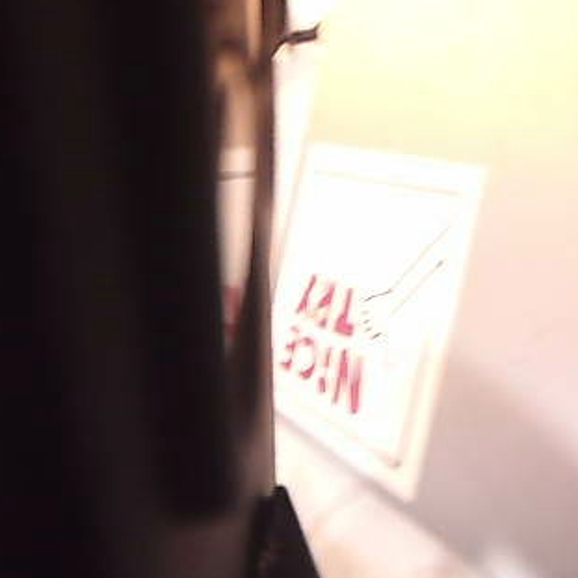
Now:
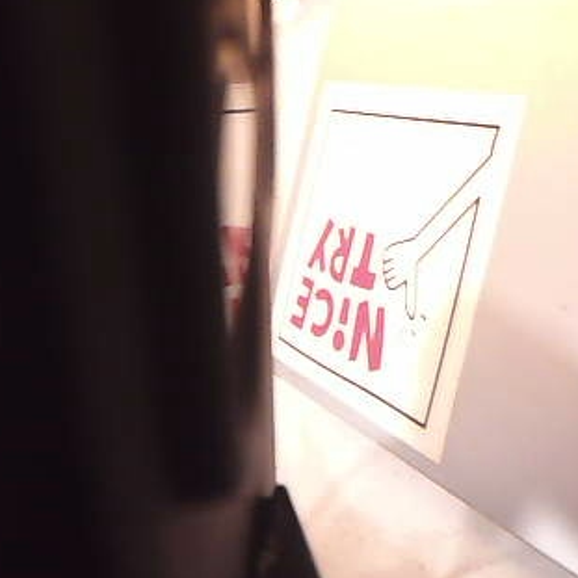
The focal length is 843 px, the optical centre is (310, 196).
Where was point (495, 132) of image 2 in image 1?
[457, 199]
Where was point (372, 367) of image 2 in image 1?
[352, 410]
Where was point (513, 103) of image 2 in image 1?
[473, 173]
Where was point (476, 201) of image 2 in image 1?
[442, 262]
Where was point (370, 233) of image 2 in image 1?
[349, 287]
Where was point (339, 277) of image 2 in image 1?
[322, 327]
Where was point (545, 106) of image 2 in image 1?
[500, 179]
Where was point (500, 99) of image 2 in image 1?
[461, 169]
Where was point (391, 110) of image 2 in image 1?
[367, 173]
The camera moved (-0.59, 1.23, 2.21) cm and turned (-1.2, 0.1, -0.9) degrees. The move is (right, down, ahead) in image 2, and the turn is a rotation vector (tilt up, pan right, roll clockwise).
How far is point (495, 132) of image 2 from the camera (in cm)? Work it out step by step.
Match in image 1: (457, 199)
Lens distortion: small
Without the rotation = (457, 199) rotated by (1.2, -0.1, 0.9) degrees = (456, 184)
Shift in y = 184 - 132 = 52 px
Pixels from centre = 184 - 196 = -12 px
Depth = (focal length * move down - pixels from centre * move ahead) / shift = (843 * 1.23 - (-12) * 2.21) / 52 = (1036.89 - (-26.52)) / 52 = 1063.41 / 52 = 20.5 cm
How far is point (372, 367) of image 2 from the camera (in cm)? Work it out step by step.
Match in image 1: (352, 410)
Lens distortion: small
Without the rotation = (352, 410) rotated by (1.2, -0.1, 0.9) degrees = (347, 392)
Shift in x = 347 - 372 = -25 px
Pixels from centre = 347 - 310 = 37 px
Depth = (focal length * move right - pixels from centre * move ahead) / shift = (843 * (-0.59) - 37 * 2.21) / (-25) = (-497.37 - 81.77) / (-25) = -579.14 / (-25) = 23.2 cm
